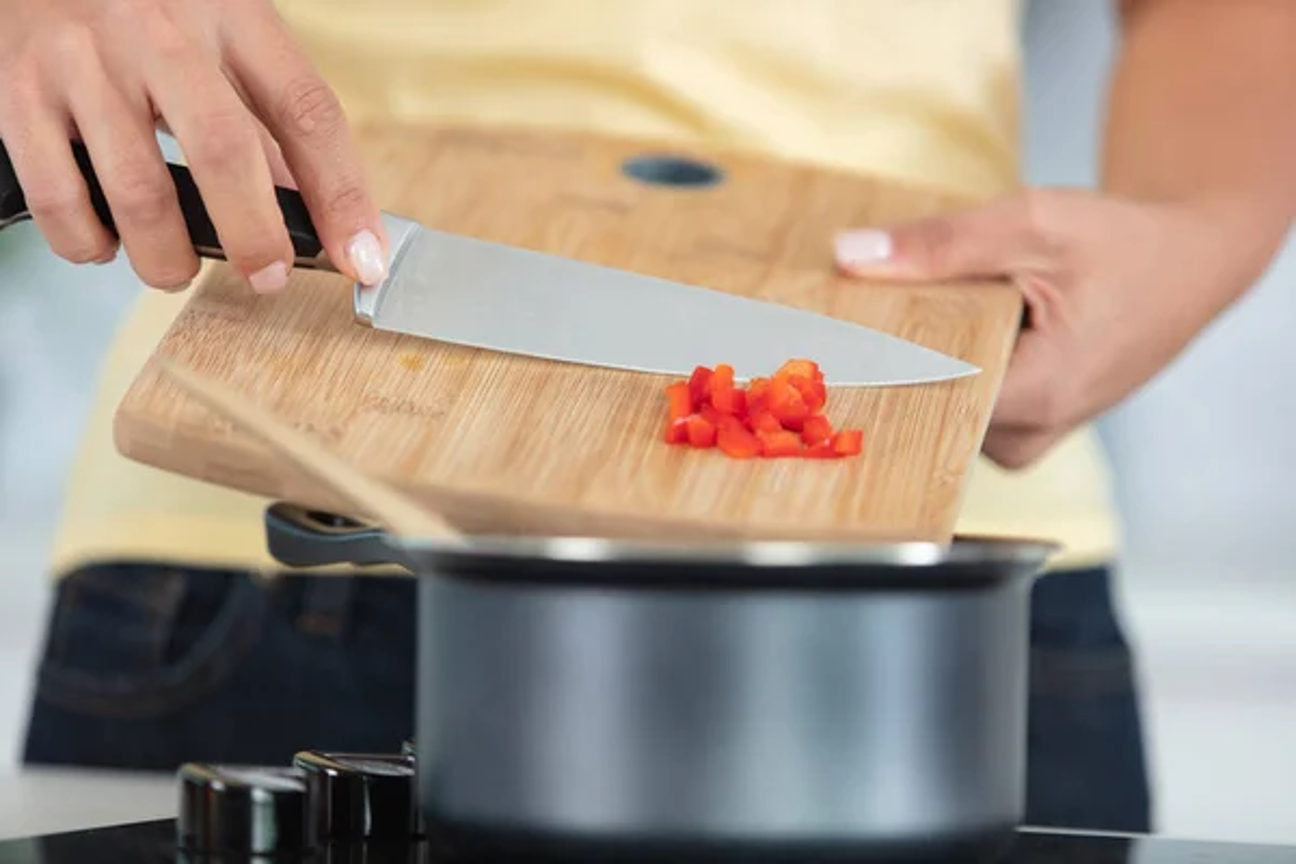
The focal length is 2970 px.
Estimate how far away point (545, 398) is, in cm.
90.6
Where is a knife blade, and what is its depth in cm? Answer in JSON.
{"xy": [618, 314], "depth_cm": 93.9}
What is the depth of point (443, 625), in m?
0.74
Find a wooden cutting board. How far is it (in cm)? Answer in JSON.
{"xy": [588, 413], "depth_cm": 89.5}
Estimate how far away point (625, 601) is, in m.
0.71
